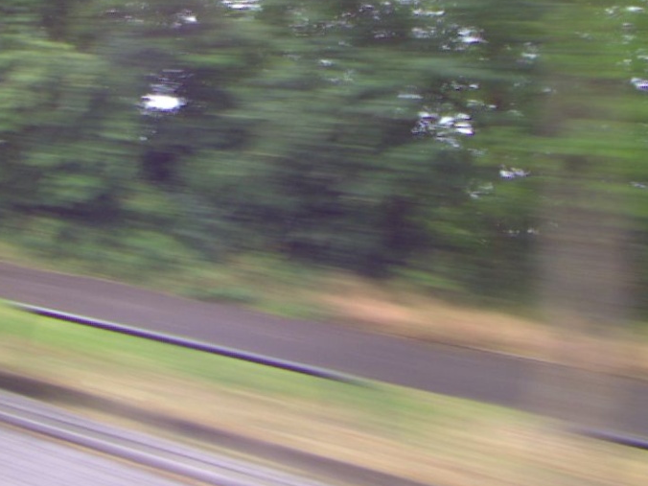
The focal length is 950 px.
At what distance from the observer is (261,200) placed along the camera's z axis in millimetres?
12924

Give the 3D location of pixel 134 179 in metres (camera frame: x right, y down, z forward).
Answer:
(-2.88, -0.93, 14.14)

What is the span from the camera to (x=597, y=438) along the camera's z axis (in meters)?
6.45

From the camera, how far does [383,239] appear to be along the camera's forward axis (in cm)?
1314

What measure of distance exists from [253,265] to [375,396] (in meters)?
6.15

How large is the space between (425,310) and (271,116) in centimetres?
325

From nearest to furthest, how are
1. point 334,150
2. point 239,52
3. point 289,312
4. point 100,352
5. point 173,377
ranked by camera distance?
point 173,377 → point 100,352 → point 289,312 → point 334,150 → point 239,52

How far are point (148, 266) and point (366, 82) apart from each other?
12.7ft

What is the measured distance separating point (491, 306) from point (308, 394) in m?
6.81

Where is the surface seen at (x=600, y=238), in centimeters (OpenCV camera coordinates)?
(172, -4, 647)

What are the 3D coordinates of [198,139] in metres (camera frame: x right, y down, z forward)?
(-1.94, -1.53, 14.43)

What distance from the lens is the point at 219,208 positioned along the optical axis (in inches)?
551

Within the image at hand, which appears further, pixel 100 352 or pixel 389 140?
pixel 389 140

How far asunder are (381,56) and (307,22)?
6.16 ft

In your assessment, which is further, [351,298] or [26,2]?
[26,2]

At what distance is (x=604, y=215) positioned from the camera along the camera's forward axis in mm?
6479

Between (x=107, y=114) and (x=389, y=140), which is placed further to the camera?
(x=107, y=114)

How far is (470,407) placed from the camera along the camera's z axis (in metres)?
7.78

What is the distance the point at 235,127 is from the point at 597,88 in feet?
31.4

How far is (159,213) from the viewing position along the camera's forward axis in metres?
13.5

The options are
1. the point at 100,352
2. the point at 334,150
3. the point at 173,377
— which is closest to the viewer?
the point at 173,377

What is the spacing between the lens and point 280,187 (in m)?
12.9

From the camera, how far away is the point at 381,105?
12.3m
